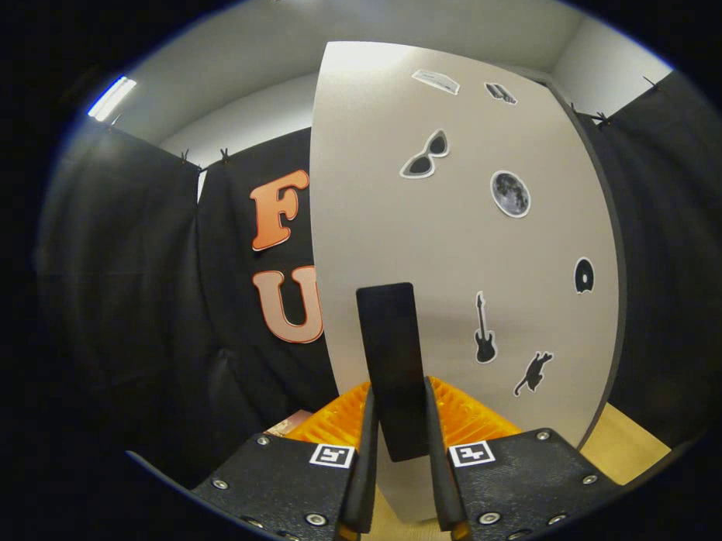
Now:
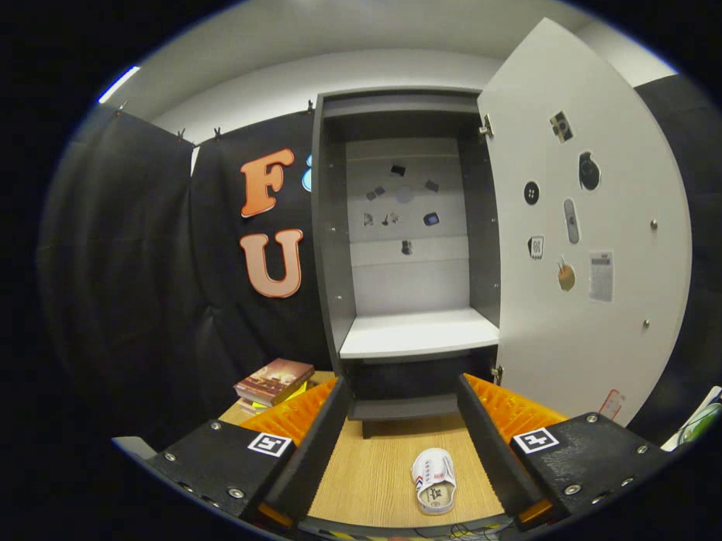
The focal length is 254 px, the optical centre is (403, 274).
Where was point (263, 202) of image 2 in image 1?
[276, 233]
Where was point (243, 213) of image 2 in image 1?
[255, 246]
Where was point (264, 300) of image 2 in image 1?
[283, 345]
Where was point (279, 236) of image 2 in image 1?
[296, 274]
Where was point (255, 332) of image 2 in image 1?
[277, 378]
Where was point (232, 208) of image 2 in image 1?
[242, 240]
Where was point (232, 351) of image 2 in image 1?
[251, 396]
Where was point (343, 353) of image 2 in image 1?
hidden
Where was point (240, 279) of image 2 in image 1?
[255, 320]
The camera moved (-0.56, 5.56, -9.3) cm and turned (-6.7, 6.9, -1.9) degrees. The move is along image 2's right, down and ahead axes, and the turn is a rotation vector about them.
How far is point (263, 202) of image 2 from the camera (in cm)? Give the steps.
Match in image 1: (276, 233)
Lens distortion: too large to triangulate
Depth ≈ 78.2 cm
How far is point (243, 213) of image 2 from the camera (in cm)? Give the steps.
Match in image 1: (255, 246)
Lens distortion: too large to triangulate
Depth ≈ 78.7 cm
